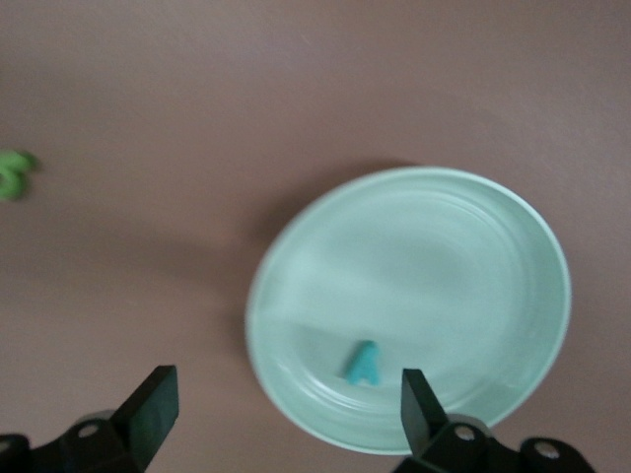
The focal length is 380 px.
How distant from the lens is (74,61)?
20.4 cm

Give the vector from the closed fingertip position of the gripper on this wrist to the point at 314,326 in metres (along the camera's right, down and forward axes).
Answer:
(0.008, -0.001, 0.088)

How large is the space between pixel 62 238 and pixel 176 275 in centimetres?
7.2

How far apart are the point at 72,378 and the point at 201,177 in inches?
6.76

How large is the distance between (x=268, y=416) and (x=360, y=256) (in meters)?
0.14

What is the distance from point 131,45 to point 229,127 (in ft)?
0.21

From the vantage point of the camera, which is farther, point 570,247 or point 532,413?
point 532,413

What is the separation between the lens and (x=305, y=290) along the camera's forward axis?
24.1cm

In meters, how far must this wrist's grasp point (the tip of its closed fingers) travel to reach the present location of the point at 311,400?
0.11

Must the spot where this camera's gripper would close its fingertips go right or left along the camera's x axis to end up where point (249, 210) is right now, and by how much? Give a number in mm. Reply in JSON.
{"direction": "left", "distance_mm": 31}

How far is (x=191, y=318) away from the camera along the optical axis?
0.25 meters

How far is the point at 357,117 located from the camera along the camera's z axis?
21.9 centimetres

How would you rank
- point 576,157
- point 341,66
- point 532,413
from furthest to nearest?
1. point 532,413
2. point 576,157
3. point 341,66

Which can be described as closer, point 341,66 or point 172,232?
point 341,66

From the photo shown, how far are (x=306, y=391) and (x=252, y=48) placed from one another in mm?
216

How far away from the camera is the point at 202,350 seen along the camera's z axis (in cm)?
26.0

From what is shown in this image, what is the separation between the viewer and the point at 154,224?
9.16 inches

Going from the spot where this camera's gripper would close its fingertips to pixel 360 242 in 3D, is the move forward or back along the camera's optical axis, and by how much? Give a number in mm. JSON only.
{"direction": "forward", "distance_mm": 72}

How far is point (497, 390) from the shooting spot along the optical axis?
0.26 meters

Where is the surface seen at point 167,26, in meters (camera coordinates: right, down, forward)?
(-0.080, -0.113, 0.201)

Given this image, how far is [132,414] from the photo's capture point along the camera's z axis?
4.51 inches

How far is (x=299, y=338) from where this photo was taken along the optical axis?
0.25 m

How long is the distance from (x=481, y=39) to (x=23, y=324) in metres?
0.33

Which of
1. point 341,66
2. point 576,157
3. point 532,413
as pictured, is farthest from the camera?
point 532,413

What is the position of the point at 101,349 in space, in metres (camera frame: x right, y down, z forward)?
(-0.147, 0.076, 0.256)

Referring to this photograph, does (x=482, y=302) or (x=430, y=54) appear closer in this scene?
(x=430, y=54)

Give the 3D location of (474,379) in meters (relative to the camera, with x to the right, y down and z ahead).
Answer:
(0.110, 0.100, 0.267)
